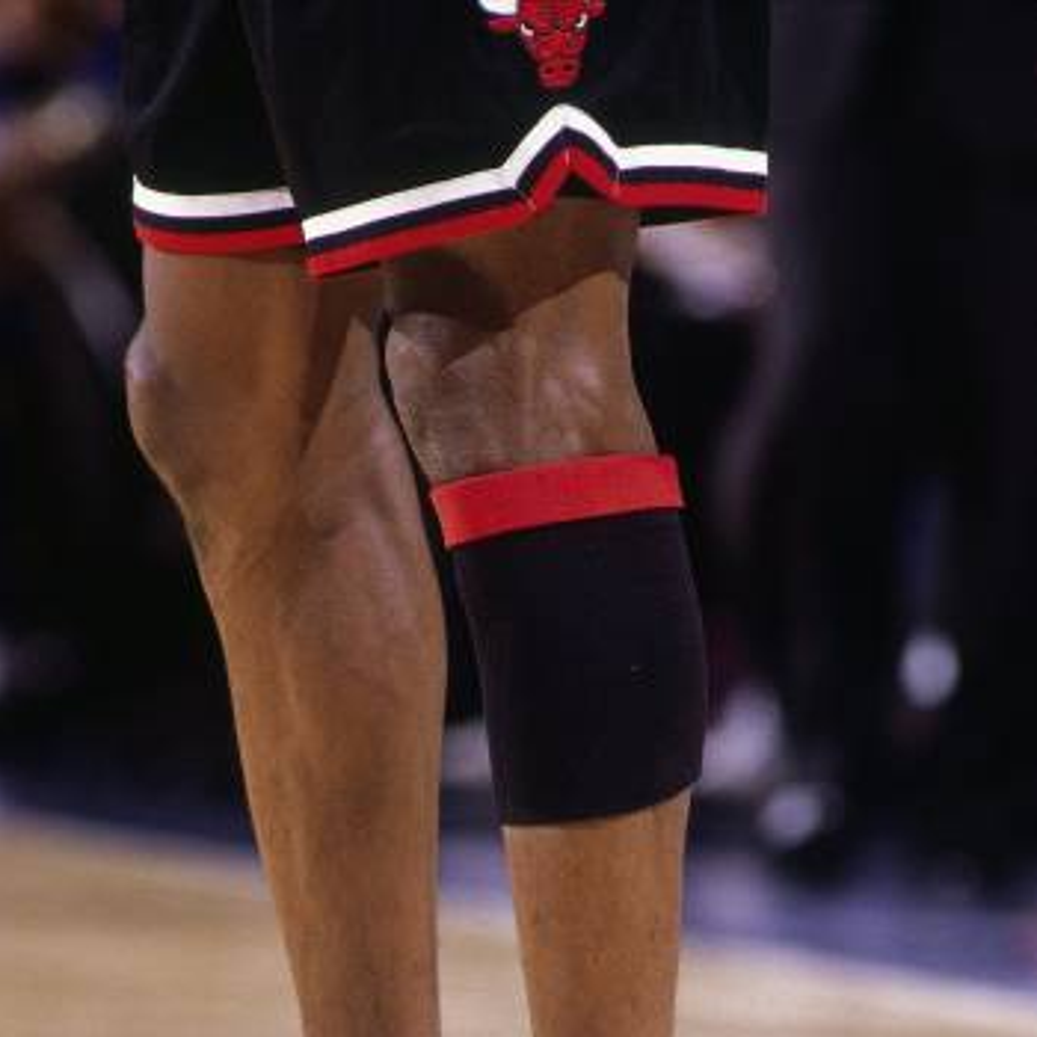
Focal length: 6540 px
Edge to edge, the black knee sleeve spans 0.12 m.
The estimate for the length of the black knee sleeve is 0.19 m.
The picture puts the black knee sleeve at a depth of 3.56 m.
